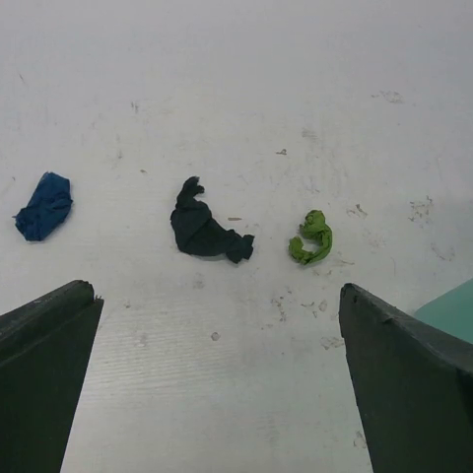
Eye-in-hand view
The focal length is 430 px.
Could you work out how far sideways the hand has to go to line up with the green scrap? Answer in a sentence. Centering the tool tip on the green scrap calls for a sideways translation of 7.9 cm right.
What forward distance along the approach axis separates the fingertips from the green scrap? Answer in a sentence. Along the tool axis, the green scrap sits beyond the tool tip by 16.9 cm.
